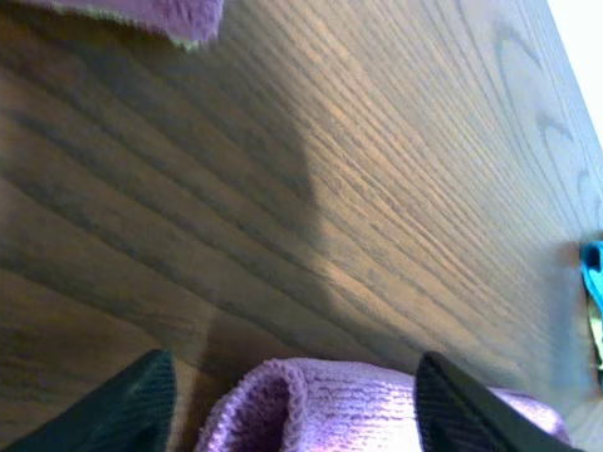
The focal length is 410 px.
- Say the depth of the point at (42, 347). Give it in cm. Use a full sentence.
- The camera sees the point at (42, 347) at a depth of 9 centimetres.
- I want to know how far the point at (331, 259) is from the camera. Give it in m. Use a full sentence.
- In this image, the depth of the point at (331, 259) is roughly 0.16 metres.
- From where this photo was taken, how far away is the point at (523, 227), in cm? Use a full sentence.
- Looking through the camera, the point at (523, 227) is about 32 centimetres away.
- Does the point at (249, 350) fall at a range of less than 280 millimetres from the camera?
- Yep.
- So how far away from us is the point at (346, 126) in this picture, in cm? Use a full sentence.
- The z-distance from the camera to the point at (346, 126) is 17 centimetres.
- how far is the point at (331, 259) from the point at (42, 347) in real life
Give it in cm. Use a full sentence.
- The real-world distance between the point at (42, 347) and the point at (331, 259) is approximately 10 centimetres.
